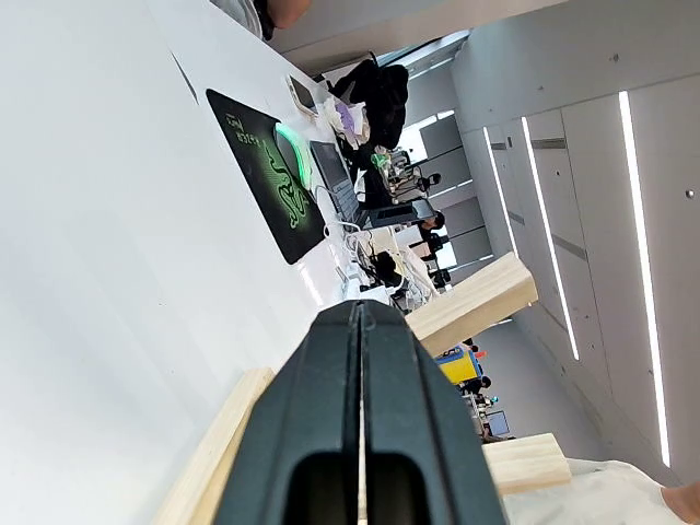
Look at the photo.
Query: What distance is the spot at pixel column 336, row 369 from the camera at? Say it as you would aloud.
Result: Seven centimetres.
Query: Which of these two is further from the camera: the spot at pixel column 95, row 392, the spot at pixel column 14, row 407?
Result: The spot at pixel column 95, row 392.
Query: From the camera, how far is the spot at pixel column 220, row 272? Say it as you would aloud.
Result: Thirty-one centimetres.
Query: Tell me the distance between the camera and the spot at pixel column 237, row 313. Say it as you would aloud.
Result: Thirty-one centimetres.
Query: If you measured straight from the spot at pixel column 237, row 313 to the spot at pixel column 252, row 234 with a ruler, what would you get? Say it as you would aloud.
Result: Twelve centimetres.
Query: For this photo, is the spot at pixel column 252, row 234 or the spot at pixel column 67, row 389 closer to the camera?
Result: The spot at pixel column 67, row 389.
